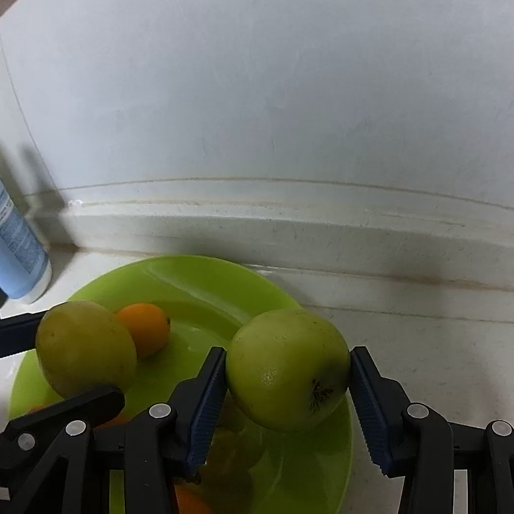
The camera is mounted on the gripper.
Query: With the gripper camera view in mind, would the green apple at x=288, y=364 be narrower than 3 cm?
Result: no
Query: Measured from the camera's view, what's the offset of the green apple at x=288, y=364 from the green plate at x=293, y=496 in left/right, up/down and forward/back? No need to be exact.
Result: 0 cm to the left, 7 cm up, 1 cm back
